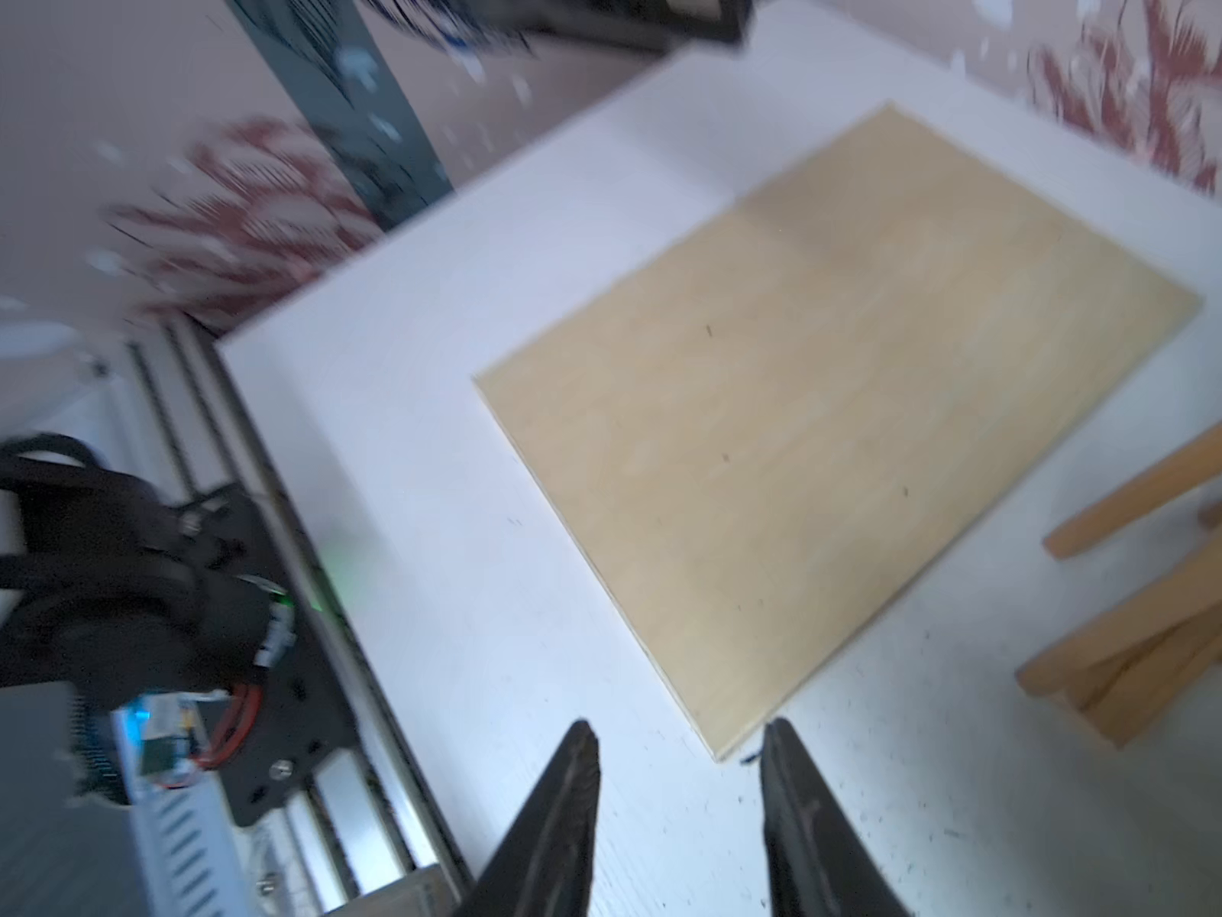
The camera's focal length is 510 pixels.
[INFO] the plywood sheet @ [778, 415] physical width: 30.1 cm
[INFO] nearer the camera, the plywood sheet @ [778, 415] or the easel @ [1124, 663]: the easel
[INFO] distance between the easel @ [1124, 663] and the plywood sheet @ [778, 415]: 21.7 cm
